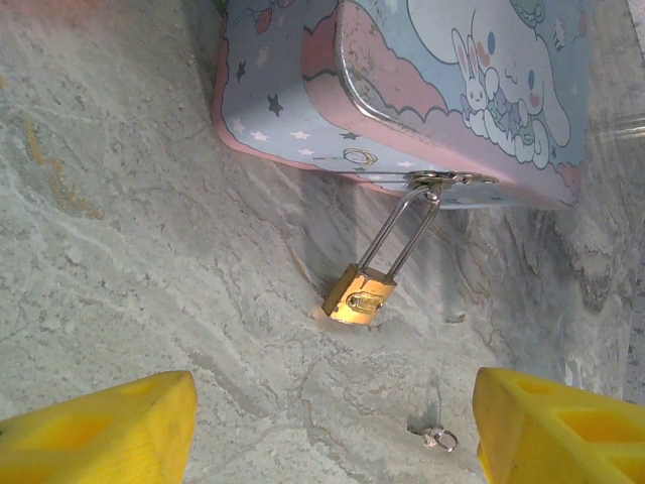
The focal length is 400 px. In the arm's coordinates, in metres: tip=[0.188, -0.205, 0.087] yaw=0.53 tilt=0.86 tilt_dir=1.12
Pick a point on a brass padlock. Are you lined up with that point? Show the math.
Brass padlock: at (358, 295)
Going straight down, the gripper lands at: (194, 335)
Error right in the image ≈ 0.066 m
Error up in the image ≈ 0.010 m
Image right, in the arm's axes = (cos(yaw), sin(yaw)) = (cos(0.53), sin(0.53)) = (0.863, 0.506)
Image up, in the arm's axes = (-sin(yaw), cos(yaw)) = (-0.506, 0.863)
Move = error right × image right + error up × image up = 0.066 × (0.863, 0.506) + 0.010 × (-0.506, 0.863) = (0.052, 0.042) m
Target = tip + move = (0.188, -0.205) + (0.052, 0.042) = (0.240, -0.163) m
Length of the move = √(0.052² + 0.042²) = 0.067 m
Lined up (within 0.02 m)? 0.067 ≥ 0.02, so no
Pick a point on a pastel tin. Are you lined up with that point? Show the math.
Pastel tin: at (443, 81)
Going straight down, the gripper lands at: (194, 335)
Error right in the image ≈ 0.046 m
Error up in the image ≈ 0.084 m
Image right, in the arm's axes = (cos(yaw), sin(yaw)) = (cos(0.53), sin(0.53)) = (0.863, 0.506)
Image up, in the arm's axes = (-sin(yaw), cos(yaw)) = (-0.506, 0.863)
Move = error right × image right + error up × image up = 0.046 × (0.863, 0.506) + 0.084 × (-0.506, 0.863) = (-0.003, 0.096) m
Target = tip + move = (0.188, -0.205) + (-0.003, 0.096) = (0.185, -0.109) m
Length of the move = √((-0.003)² + 0.096²) = 0.096 m
Lined up (within 0.02 m)? 0.096 ≥ 0.02, so no
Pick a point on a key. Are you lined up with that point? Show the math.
Key: at (433, 436)
Going straight down, the gripper lands at: (194, 335)
Error right in the image ≈ 0.155 m
Error up in the image ≈ -0.091 m
Image right, in the arm's axes = (cos(yaw), sin(yaw)) = (cos(0.53), sin(0.53)) = (0.863, 0.506)
Image up, in the arm's axes = (-sin(yaw), cos(yaw)) = (-0.506, 0.863)
Move = error right × image right + error up × image up = 0.155 × (0.863, 0.506) + (-0.091) × (-0.506, 0.863) = (0.180, 0.000) m
Target = tip + move = (0.188, -0.205) + (0.180, 0.000) = (0.368, -0.205) m
Length of the move = √(0.180² + 0.000²) = 0.180 m
Lined up (within 0.02 m)? 0.180 ≥ 0.02, so no
